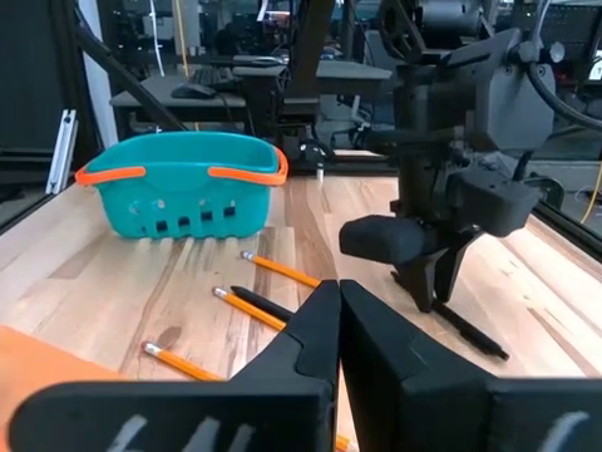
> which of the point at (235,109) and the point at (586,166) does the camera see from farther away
the point at (586,166)
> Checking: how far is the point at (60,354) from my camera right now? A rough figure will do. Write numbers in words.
two hundred thirty-eight millimetres
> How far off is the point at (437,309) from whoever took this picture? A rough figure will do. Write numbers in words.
three hundred eighty-six millimetres
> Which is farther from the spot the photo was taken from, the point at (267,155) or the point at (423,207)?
the point at (267,155)
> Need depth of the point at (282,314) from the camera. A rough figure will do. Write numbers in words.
three hundred seventy-three millimetres
